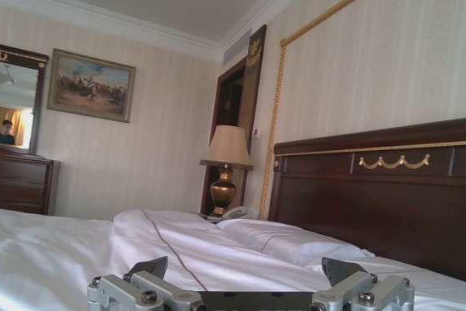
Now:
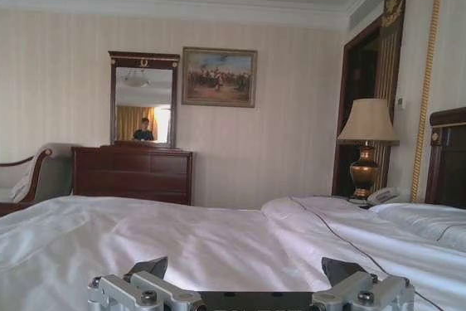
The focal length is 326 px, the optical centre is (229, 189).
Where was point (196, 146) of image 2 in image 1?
[60, 155]
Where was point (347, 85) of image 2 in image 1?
[219, 113]
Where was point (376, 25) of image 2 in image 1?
[242, 64]
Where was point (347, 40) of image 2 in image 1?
[220, 72]
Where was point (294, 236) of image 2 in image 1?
[124, 241]
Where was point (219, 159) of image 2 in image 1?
[86, 171]
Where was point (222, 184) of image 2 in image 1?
[88, 198]
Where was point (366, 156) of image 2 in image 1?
[225, 177]
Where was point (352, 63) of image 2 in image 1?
[224, 94]
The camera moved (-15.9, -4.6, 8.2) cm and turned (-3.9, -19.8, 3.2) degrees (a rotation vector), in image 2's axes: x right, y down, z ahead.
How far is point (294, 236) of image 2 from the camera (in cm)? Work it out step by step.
Match in image 1: (124, 241)
Lens distortion: small
With the camera's turn undone = (124, 241) rotated by (3.9, 19.8, -3.2) degrees = (243, 219)
Disparity in x = 243 - 294 = -51 px
Pixels from centre = 243 - 229 = 14 px
Depth = (focal length · move right - pixels from centre · move ahead) / disparity = (326 · (-15.9) - 14 · 8.2) / (-51) = (-5183.4 - 114.8) / (-51) = -5298.2 / (-51) = 103.9 cm
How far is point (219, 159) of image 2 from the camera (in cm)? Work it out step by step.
Match in image 1: (86, 171)
Lens distortion: small
With the camera's turn undone = (86, 171) rotated by (3.9, 19.8, -3.2) degrees = (205, 155)
Disparity in x = 205 - 219 = -14 px
Pixels from centre = 205 - 229 = -24 px
Depth = (focal length · move right - pixels from centre · move ahead) / disparity = (326 · (-15.9) - (-24) · 8.2) / (-14) = (-5183.4 - (-196.8)) / (-14) = -4986.6 / (-14) = 356.2 cm
